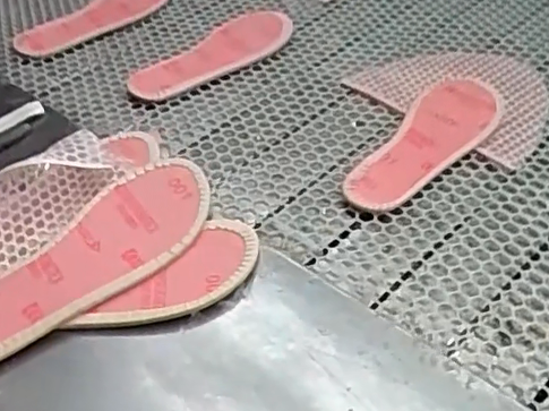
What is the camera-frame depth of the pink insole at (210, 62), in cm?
71.9
